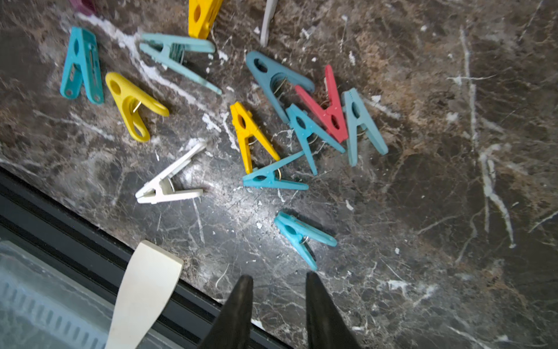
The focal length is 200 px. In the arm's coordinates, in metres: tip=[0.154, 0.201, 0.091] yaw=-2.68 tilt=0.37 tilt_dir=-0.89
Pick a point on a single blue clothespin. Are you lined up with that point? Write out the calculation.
Single blue clothespin: pixel (303, 237)
Where the gripper would land: (286, 227)
Offset right in the picture ≈ 0.015 m
Offset up in the picture ≈ -0.012 m
Picture right, in the arm's axes = (cos(yaw), sin(yaw)) = (cos(-2.68), sin(-2.68)) = (-0.895, -0.445)
Picture up, in the arm's axes = (-sin(yaw), cos(yaw)) = (0.445, -0.895)
Move = offset right × picture right + offset up × picture up = 0.015 × (-0.895, -0.445) + (-0.012) × (0.445, -0.895) = (-0.019, 0.004) m
Goal = tip + move = (0.154, 0.201) + (-0.019, 0.004) = (0.135, 0.205) m
Length of the move = √((-0.019)² + 0.004²) = 0.019 m
Lined up (within 0.02 m)? 0.019 < 0.02, so yes
